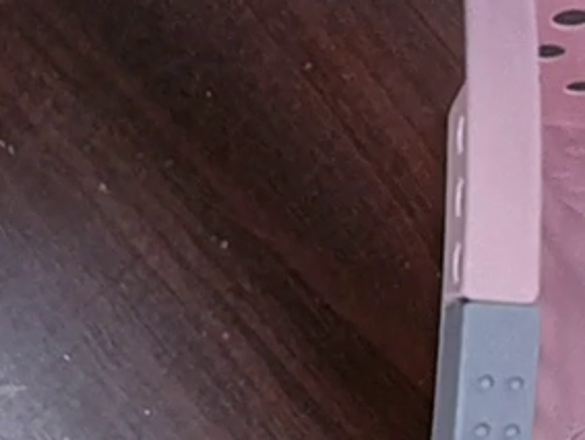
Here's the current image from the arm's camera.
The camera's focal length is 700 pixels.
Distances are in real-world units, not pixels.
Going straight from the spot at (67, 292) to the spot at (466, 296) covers 11.6 centimetres.
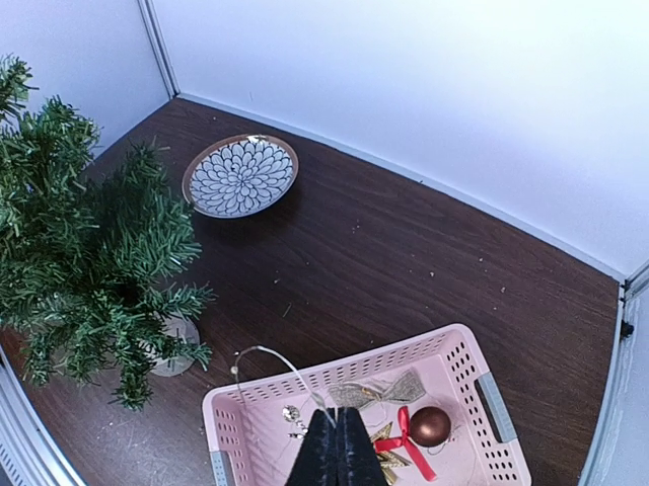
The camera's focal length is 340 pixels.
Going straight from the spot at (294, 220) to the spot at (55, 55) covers 66.5 centimetres.
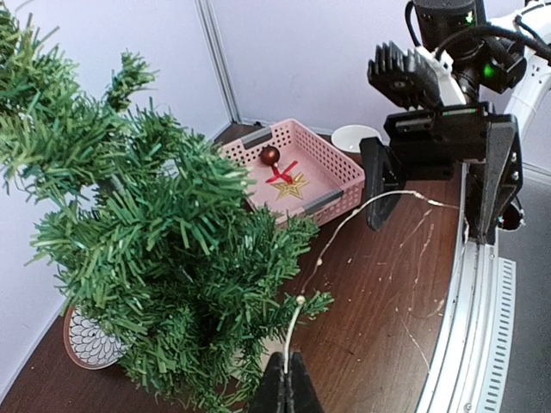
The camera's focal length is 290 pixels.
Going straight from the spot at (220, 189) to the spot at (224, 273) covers 8.2 centimetres.
